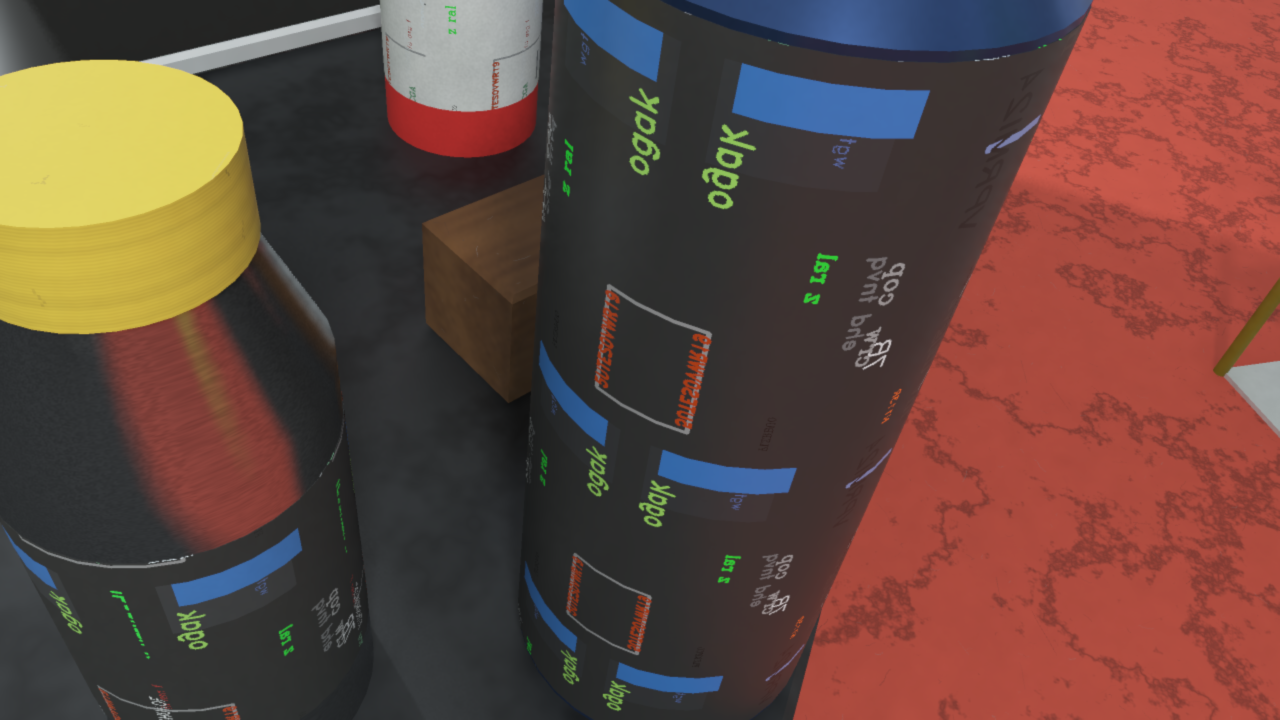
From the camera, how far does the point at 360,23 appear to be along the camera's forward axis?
0.330 metres

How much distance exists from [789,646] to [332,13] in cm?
25.7

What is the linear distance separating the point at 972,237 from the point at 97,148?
8.8cm

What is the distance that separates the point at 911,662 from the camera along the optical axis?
1071 mm

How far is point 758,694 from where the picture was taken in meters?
0.167

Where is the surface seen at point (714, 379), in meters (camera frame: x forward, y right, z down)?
(0.110, 0.008, 0.002)

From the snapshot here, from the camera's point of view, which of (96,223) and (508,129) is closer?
(96,223)

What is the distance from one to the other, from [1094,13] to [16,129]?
261.0 cm

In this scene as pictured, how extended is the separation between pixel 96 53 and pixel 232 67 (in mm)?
37

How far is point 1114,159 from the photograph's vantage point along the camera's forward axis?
1.871m

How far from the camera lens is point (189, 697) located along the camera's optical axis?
13.8 centimetres

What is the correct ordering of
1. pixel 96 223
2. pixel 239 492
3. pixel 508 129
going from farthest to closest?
pixel 508 129 > pixel 239 492 > pixel 96 223

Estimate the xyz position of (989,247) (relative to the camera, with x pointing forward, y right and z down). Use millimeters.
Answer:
(1626, 559, -180)

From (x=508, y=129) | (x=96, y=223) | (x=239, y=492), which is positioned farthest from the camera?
(x=508, y=129)

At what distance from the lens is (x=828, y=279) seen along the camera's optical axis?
0.100 m

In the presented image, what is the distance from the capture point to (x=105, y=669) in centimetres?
13.5

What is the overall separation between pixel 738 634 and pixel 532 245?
0.101 meters

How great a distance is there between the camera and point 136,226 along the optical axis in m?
0.094

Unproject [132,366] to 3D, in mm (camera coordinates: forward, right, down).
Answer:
(104, -52, 1)

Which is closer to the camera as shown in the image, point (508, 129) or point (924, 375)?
point (924, 375)

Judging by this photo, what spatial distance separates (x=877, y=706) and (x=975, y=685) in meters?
0.114

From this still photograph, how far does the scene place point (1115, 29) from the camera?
2285mm
